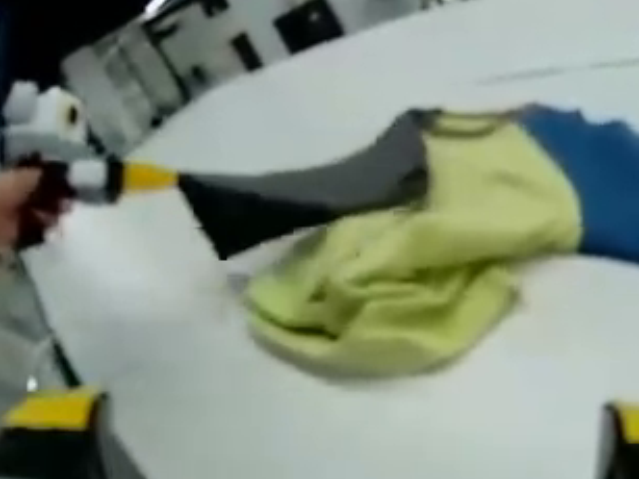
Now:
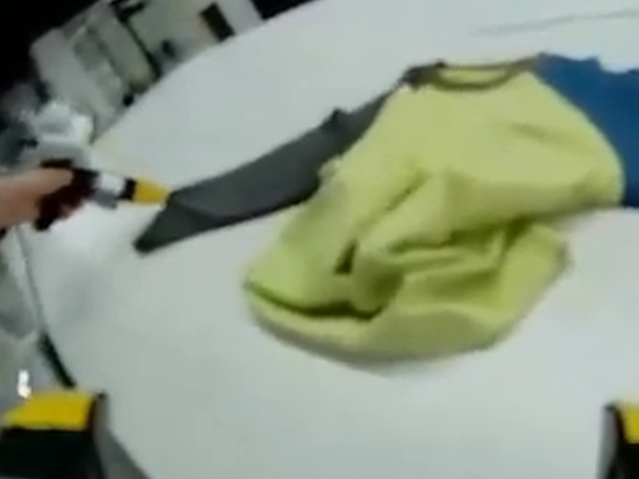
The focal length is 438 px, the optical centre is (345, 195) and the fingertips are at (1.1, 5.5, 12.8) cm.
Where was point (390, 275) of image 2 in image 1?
[353, 304]
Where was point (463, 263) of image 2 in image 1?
[418, 297]
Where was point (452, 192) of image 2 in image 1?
[420, 234]
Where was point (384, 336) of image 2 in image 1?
[342, 355]
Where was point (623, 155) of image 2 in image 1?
[584, 205]
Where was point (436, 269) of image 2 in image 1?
[392, 301]
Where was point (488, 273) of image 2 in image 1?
[442, 308]
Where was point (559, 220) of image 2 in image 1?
[517, 263]
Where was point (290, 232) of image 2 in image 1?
[282, 260]
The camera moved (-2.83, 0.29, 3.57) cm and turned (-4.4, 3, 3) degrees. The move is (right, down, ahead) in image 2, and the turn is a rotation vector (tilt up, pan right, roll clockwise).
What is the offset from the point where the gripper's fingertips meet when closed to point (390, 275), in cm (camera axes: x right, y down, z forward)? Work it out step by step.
Match in image 1: (353, 304)
Lens distortion: small
With the camera's turn undone = (353, 304) rotated by (4.4, -3, -3) degrees = (335, 269)
Shift in x = 335 - 390 = -55 px
Pixels from centre = 335 - 345 = -10 px
Depth = (focal length * move right - pixels from centre * move ahead) / shift = (438 * (-2.83) - (-10) * 3.57) / (-55) = (-1239.54 - (-35.7)) / (-55) = -1203.84 / (-55) = 21.9 cm
Right of the camera = (x - centre x) * depth / focal length = (390 - 345) * 21.9 / 438 = 2.2 cm
Down from the camera = (y - centre y) * depth / focal length = (275 - 195) * 21.9 / 438 = 4.0 cm
From the fingertips = (right, down, depth) - fingertips = (2.2, 4.0, 21.9) - (1.1, 5.5, 12.8) = (1.1, -1.5, 9.1) cm
Is that point where the fingertips would close? no
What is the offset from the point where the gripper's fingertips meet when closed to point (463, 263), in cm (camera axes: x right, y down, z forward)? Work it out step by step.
Match in image 1: (418, 297)
Lens distortion: small
With the camera's turn undone = (418, 297) rotated by (4.4, -3, -3) degrees = (398, 258)
Shift in x = 398 - 463 = -65 px
Pixels from centre = 398 - 345 = 53 px
Depth = (focal length * move right - pixels from centre * move ahead) / shift = (438 * (-2.83) - 53 * 3.57) / (-65) = (-1239.54 - 189.21) / (-65) = -1428.75 / (-65) = 22.0 cm
Right of the camera ≈ 6.1 cm
Down from the camera ≈ 3.5 cm
From the fingertips = (right, down, depth) - fingertips = (6.1, 3.5, 22.0) - (1.1, 5.5, 12.8) = (5.0, -2.0, 9.2) cm
Is that point where the fingertips would close? no
